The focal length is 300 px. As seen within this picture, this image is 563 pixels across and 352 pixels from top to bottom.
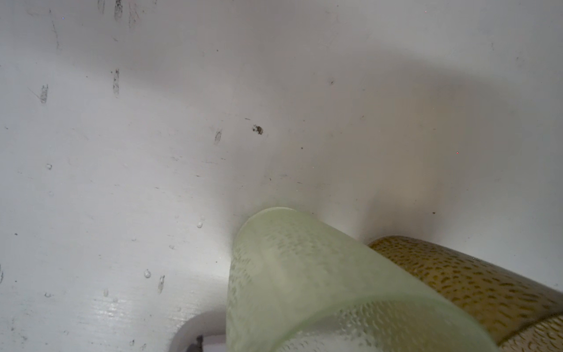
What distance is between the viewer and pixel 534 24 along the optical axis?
0.20 meters

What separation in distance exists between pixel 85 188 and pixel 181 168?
0.184ft

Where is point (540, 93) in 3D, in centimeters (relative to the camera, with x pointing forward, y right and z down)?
(21.4, 15.0, -4.5)

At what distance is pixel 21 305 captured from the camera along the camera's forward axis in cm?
15.5

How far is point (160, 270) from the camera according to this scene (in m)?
0.17

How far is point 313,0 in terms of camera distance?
0.17 m

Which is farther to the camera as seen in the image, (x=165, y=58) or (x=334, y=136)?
(x=334, y=136)

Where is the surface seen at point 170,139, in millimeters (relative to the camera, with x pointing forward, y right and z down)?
(162, -64, -19)

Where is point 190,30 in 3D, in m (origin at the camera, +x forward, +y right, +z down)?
(0.155, -0.049, -0.073)

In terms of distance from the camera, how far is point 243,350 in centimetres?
8.2

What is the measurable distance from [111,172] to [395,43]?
6.86 inches

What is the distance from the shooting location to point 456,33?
19.4 cm

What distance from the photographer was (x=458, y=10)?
19.1 cm

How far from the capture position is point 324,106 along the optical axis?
0.18 meters

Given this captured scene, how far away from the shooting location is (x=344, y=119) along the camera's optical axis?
0.19m

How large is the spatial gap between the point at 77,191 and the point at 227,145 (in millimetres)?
91

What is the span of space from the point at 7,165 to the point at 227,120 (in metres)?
0.13

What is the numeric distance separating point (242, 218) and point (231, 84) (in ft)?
0.24

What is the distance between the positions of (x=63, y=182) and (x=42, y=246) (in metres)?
0.04

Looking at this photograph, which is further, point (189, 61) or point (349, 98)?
point (349, 98)
